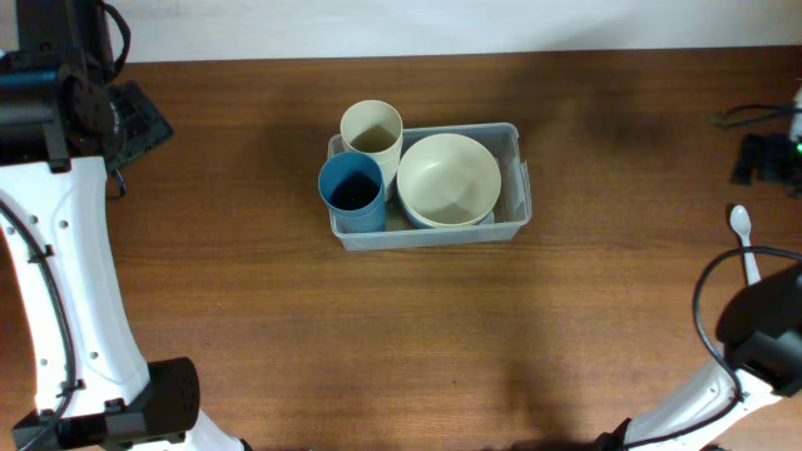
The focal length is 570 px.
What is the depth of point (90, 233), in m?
0.40
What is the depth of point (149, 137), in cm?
56.1
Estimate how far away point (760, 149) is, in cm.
74.1
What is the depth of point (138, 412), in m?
0.40
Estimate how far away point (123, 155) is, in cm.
55.1
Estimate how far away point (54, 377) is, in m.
0.40
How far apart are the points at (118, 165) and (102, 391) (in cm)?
23.8
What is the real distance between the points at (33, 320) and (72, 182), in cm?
10.0
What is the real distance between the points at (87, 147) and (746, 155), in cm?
75.0
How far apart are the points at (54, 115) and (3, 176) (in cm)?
5.3
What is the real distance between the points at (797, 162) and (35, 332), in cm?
79.9
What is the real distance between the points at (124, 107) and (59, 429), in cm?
29.4
